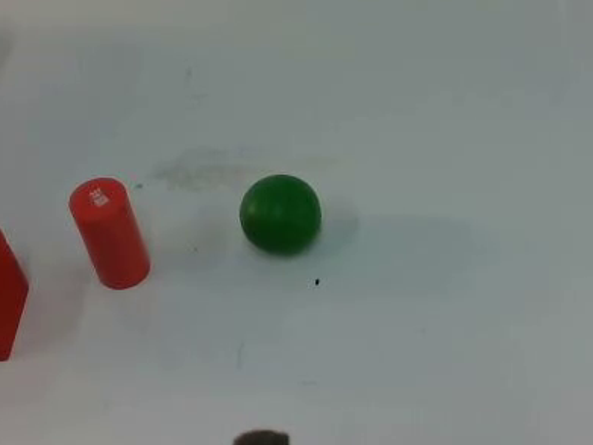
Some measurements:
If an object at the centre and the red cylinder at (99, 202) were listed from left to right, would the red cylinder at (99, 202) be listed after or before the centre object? before
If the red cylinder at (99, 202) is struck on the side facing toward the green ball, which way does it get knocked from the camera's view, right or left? left
